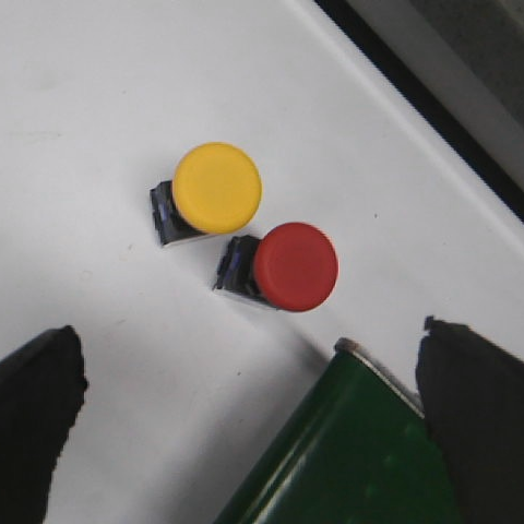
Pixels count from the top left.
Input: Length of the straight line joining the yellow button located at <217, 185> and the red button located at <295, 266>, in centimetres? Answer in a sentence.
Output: The distance of the yellow button located at <217, 185> from the red button located at <295, 266> is about 4.7 centimetres.
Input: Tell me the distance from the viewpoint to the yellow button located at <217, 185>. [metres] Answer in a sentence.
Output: The distance from the camera to the yellow button located at <217, 185> is 0.221 metres.
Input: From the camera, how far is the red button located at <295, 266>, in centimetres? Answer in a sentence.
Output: The range from the camera to the red button located at <295, 266> is 22.7 centimetres.
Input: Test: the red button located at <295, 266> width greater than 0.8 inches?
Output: Yep.
